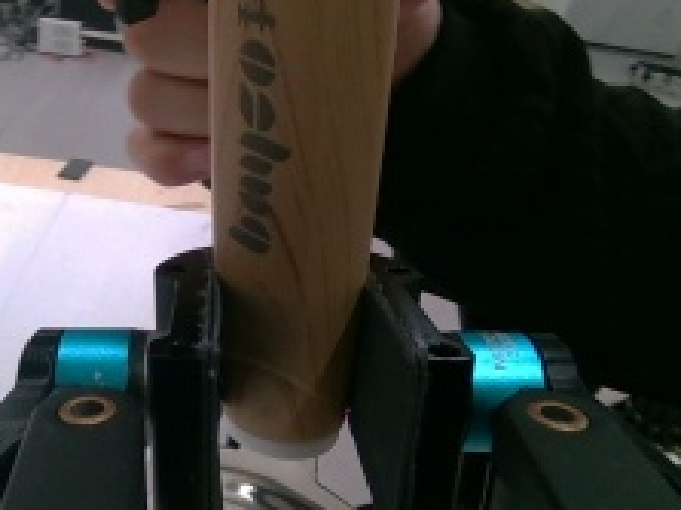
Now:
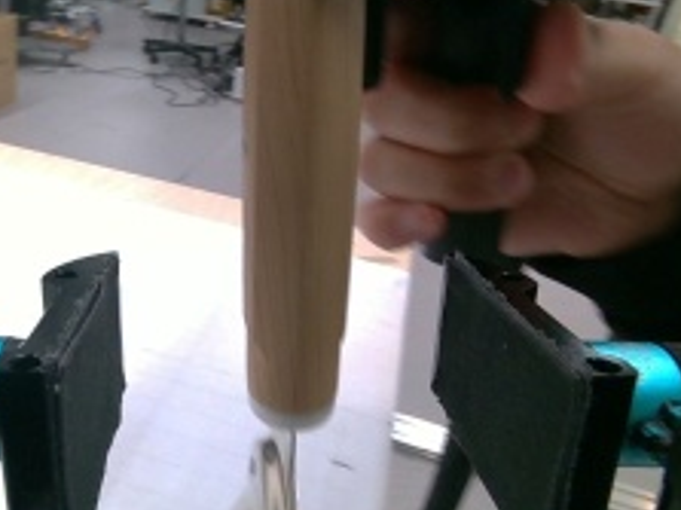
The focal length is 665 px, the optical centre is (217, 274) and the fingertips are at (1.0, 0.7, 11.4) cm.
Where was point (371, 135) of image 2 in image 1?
[138, 70]
